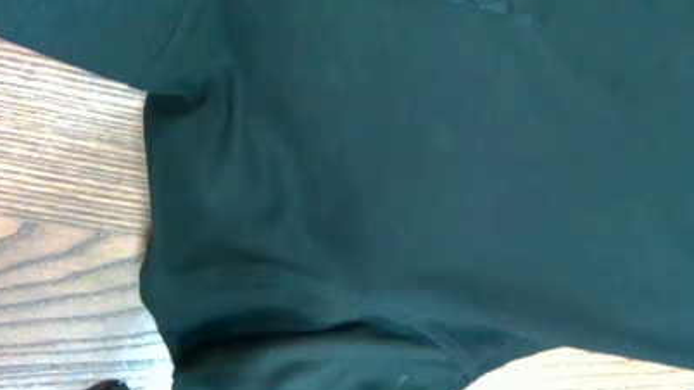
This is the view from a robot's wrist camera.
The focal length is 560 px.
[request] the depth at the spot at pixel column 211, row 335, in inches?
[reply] 11 in.
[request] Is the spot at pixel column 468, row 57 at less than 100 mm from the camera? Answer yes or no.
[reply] No.
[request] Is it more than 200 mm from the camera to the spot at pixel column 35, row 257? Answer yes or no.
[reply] Yes.
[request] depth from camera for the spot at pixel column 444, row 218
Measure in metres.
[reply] 0.30 m.
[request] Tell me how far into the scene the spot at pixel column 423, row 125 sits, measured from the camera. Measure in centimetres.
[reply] 28 cm.
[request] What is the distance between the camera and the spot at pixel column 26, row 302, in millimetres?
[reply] 281 mm.
